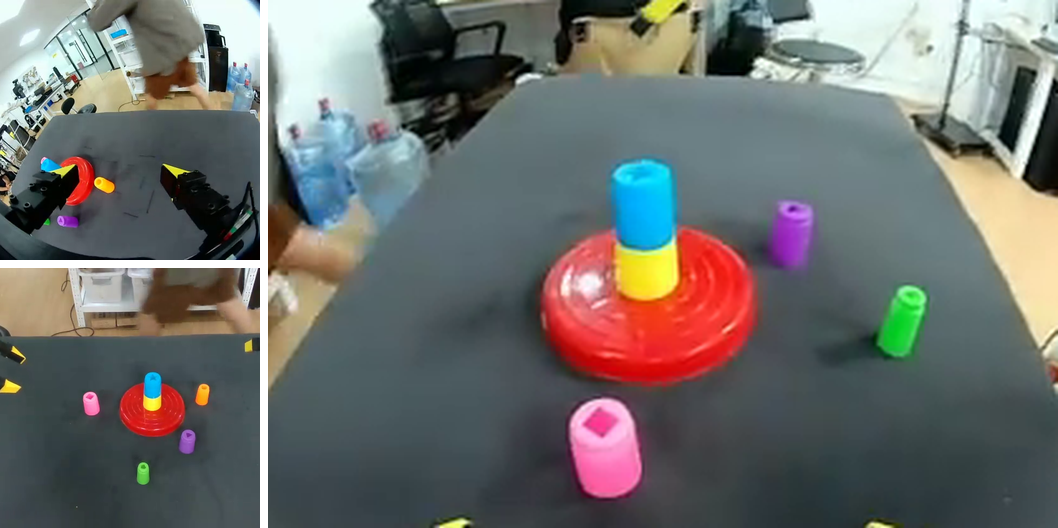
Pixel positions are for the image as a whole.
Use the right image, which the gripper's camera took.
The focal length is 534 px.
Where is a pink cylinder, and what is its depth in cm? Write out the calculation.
Location: (604, 448)
Edge pixels: (571, 454), (638, 443)
Size in the image = √((638 - 571)² + (454 - 443)²) = 68 px
True size ≈ 3.9 cm
Depth = focal length × true size / size in the image = 534 × 3.9 / 68 = 30.6 cm
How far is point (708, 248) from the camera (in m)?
0.460
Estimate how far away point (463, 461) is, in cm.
33.5
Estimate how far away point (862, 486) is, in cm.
31.8
